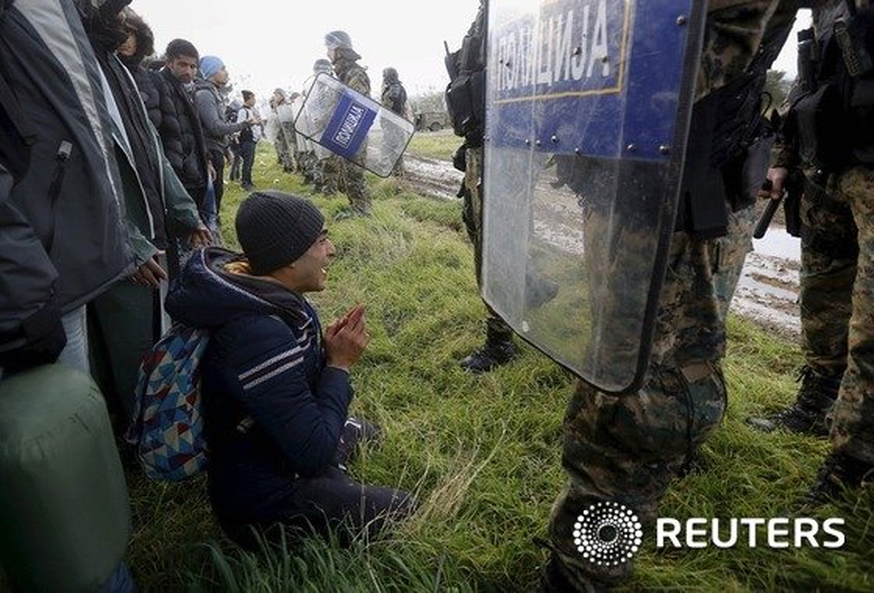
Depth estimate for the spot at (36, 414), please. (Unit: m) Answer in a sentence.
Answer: The spot at (36, 414) appears at a camera distance of 1.40m.
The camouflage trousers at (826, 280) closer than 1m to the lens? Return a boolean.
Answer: false
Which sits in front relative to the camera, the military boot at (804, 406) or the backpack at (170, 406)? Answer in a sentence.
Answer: Between the military boot at (804, 406) and the backpack at (170, 406), the one more in the foreground is the backpack.
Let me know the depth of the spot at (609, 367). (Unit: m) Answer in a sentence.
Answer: The spot at (609, 367) appears at a camera distance of 1.42m.
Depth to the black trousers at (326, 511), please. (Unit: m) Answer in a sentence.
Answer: The black trousers at (326, 511) sits 1.94m from the camera.
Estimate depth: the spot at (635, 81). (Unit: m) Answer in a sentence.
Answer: In this image, the depth of the spot at (635, 81) is roughly 1.28m.
